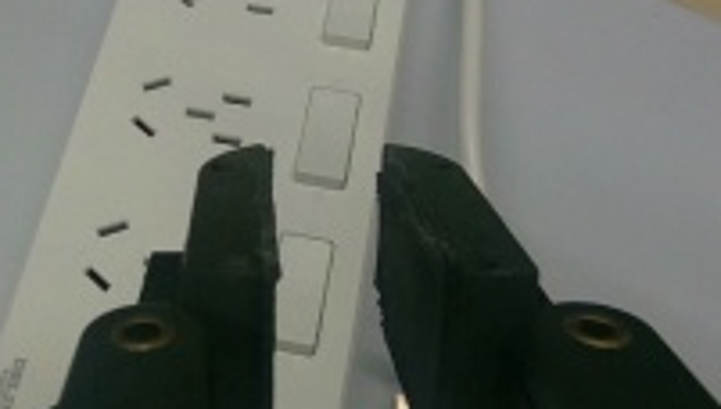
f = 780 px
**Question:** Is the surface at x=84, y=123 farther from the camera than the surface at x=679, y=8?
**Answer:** Nope

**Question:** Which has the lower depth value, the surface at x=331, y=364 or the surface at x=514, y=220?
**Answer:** The surface at x=331, y=364

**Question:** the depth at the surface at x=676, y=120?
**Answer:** Approx. 25 centimeters

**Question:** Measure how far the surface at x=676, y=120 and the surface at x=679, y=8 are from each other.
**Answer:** Approx. 4 centimeters

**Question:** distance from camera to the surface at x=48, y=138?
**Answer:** Approx. 23 centimeters

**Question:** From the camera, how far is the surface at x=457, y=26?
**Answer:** Approx. 26 centimeters

